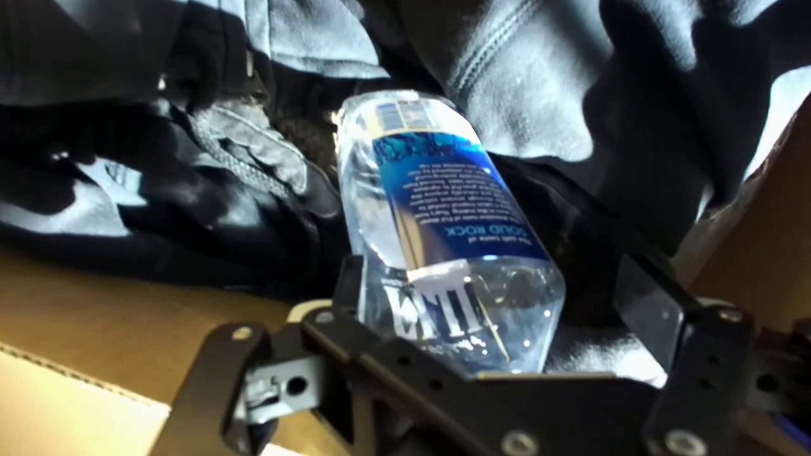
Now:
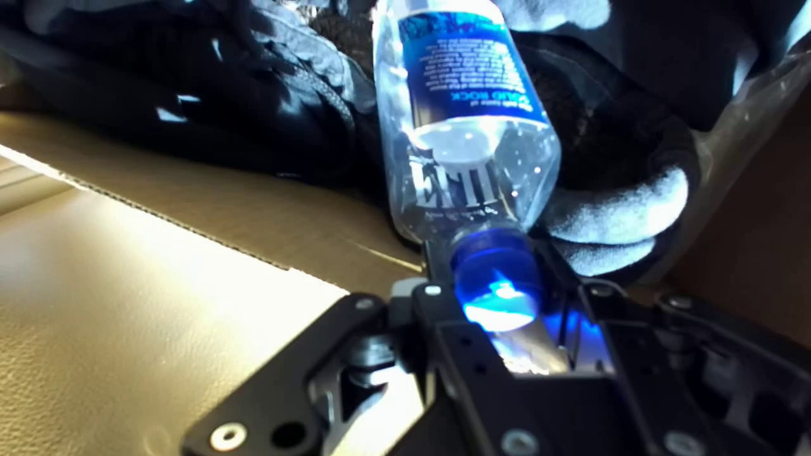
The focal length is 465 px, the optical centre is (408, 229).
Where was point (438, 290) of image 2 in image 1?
moved
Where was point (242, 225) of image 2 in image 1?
hidden
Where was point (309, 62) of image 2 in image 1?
[272, 168]
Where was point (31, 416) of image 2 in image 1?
out of view
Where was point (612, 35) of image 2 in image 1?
[594, 169]
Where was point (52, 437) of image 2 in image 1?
out of view
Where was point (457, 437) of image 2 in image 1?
on the gripper
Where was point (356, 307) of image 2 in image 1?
on the gripper
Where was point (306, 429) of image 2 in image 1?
on the gripper
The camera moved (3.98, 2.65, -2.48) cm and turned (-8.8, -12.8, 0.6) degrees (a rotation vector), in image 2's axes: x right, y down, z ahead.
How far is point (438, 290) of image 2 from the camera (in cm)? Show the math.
Same point in image 1: it moved, so can't triangulate
Depth by eye ≈ 12.7 cm
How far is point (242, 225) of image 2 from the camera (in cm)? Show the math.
Same point in image 1: hidden, so can't triangulate
Depth by eye ≈ 18.3 cm
